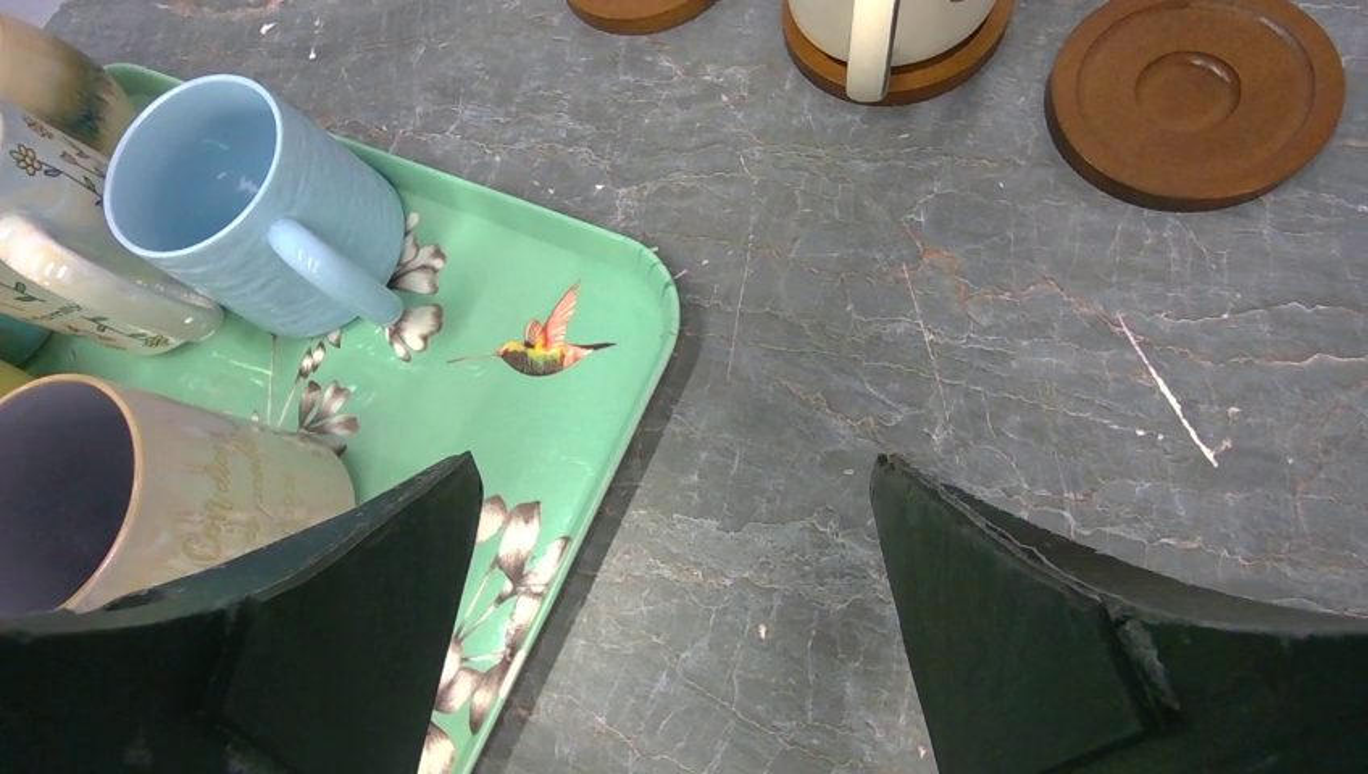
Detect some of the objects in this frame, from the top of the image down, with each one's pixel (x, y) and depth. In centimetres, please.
- beige mug: [42, 74], 35.9 cm
- round wooden coaster: [921, 81], 32.3 cm
- round wooden coaster: [1173, 105], 30.0 cm
- light blue mug: [220, 184], 34.9 cm
- green tray: [478, 263], 35.6 cm
- white floral mug: [63, 271], 27.5 cm
- beige mug: [108, 492], 27.6 cm

